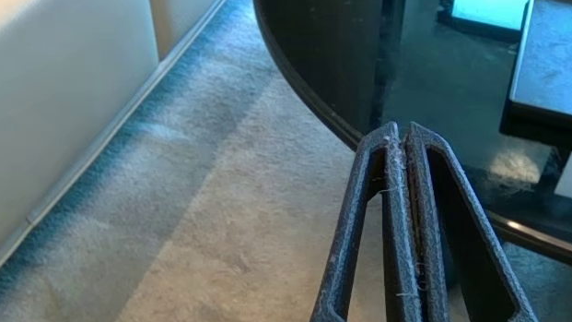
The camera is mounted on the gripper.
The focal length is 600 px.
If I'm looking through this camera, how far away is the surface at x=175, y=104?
1279 mm

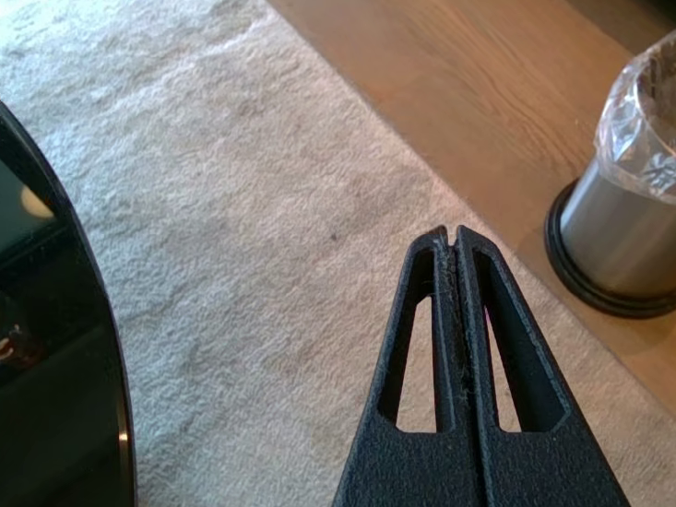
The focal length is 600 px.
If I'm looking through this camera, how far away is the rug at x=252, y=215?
899 mm

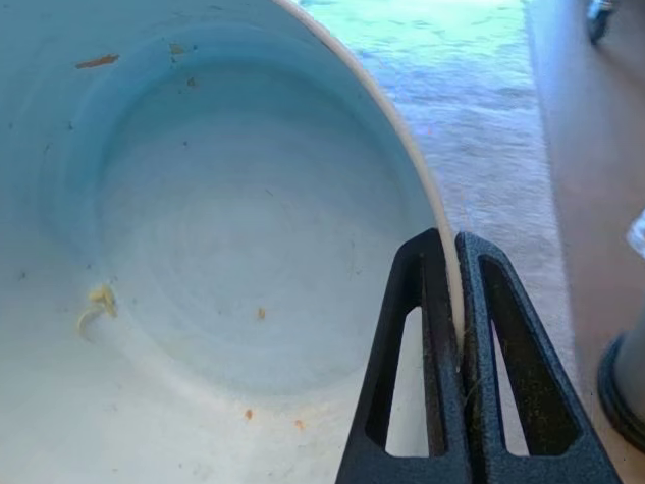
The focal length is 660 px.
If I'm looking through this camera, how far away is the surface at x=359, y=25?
1665 mm

